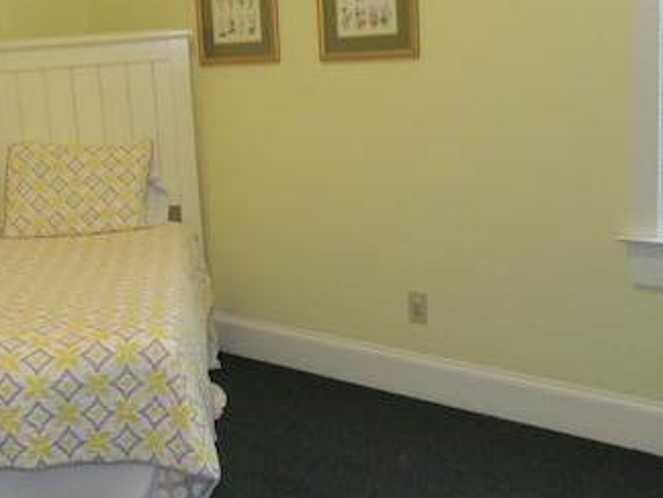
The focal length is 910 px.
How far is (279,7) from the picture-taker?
354cm

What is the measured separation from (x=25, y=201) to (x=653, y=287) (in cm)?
224

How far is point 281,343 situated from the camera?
12.6 feet

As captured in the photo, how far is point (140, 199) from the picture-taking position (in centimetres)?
355

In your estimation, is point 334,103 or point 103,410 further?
point 334,103

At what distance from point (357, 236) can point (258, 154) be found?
559 mm

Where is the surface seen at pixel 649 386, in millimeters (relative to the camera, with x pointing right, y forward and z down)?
(963, 2954, 414)

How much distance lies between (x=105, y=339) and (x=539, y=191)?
59.7 inches

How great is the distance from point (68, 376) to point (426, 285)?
1.53 m

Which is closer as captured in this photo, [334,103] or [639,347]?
[639,347]

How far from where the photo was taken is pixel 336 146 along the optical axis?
11.5 feet

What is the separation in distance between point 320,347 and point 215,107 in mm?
1091

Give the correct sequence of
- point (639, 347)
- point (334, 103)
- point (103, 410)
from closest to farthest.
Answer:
1. point (103, 410)
2. point (639, 347)
3. point (334, 103)

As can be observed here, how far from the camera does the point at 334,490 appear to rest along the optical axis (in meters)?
2.80

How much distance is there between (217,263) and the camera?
4.00 metres

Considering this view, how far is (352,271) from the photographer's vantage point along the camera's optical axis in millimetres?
3581

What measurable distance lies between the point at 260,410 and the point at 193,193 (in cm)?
94

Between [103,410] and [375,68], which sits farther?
[375,68]

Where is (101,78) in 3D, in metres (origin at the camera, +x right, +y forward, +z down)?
(-0.93, 3.61, -0.69)

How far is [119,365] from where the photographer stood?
227cm

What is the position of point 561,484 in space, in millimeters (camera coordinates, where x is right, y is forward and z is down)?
(663, 2809, 683)

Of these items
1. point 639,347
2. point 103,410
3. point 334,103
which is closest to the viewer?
point 103,410

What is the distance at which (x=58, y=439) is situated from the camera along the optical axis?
7.42ft
